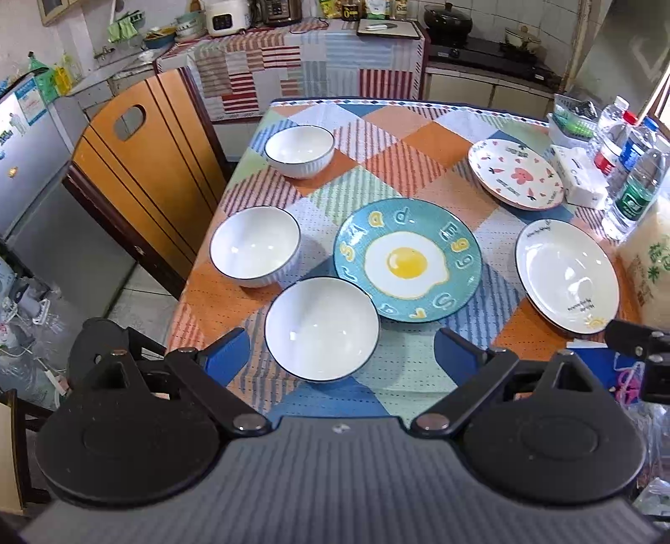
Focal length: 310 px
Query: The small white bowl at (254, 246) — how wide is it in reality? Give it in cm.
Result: about 11.7 cm
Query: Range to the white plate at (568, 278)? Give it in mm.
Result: about 378 mm
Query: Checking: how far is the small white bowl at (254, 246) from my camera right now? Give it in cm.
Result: about 42.1 cm
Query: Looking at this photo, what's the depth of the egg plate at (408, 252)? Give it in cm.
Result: about 42.5 cm
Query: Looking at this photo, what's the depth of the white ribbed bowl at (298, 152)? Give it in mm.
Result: about 537 mm
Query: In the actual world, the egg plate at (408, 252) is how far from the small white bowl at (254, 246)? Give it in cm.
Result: about 21.2 cm
